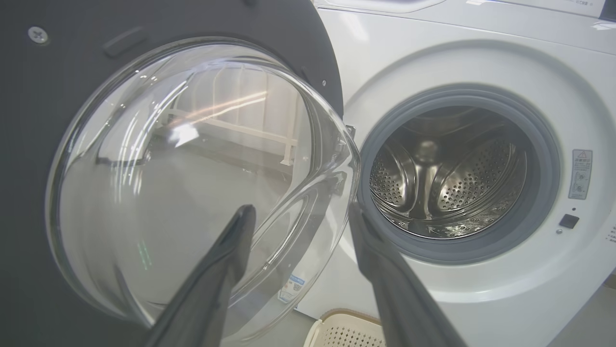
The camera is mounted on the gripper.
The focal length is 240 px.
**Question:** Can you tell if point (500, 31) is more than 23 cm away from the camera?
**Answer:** yes

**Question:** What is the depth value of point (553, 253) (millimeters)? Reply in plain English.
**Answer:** Relative to the camera, point (553, 253) sits at a depth of 392 mm.

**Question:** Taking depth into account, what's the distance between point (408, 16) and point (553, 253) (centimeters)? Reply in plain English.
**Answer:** The straight-line distance between point (408, 16) and point (553, 253) is 47 cm.

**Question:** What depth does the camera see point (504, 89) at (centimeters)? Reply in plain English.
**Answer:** The camera is separated from point (504, 89) by 34 cm.

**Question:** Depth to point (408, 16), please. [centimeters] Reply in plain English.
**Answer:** From the lens, point (408, 16) is about 34 cm away.

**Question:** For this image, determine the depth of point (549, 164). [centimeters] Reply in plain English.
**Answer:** Seen from the camera, point (549, 164) lies at a depth of 35 cm.

